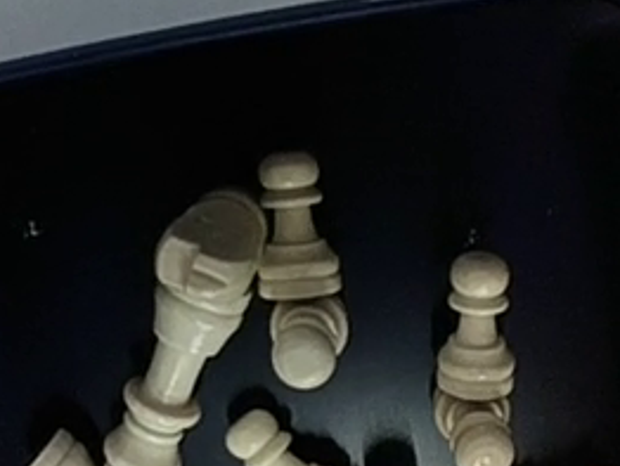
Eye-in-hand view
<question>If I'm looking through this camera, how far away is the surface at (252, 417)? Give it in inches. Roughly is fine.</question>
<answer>roughly 6 inches</answer>
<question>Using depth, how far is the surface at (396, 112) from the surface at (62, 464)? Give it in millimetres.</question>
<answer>roughly 100 millimetres</answer>
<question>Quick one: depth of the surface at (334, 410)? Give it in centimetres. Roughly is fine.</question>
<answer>roughly 17 centimetres</answer>
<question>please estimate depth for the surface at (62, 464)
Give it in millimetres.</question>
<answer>roughly 161 millimetres</answer>
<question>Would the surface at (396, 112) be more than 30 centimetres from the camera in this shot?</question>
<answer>nope</answer>
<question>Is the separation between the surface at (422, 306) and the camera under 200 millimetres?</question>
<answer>yep</answer>
